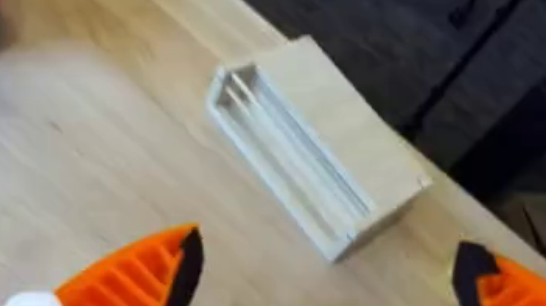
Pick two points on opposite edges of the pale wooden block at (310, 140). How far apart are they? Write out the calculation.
Actual size ≈ 12.4 cm
Edges: (262, 181), (363, 96)
Size in the image = √((363 - 262)² + (181 - 96)²) = 132 px
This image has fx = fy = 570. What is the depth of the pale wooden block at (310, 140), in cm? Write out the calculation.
Distance = focal length × actual size / size in the image = 570 × 12.4 / 132 = 53.5 cm
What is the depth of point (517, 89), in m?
2.375
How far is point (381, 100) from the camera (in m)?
2.009
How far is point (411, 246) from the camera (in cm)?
53.7
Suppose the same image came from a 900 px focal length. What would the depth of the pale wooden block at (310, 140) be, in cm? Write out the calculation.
Distance = focal length × actual size / size in the image = 900 × 12.4 / 132 = 84.5 cm
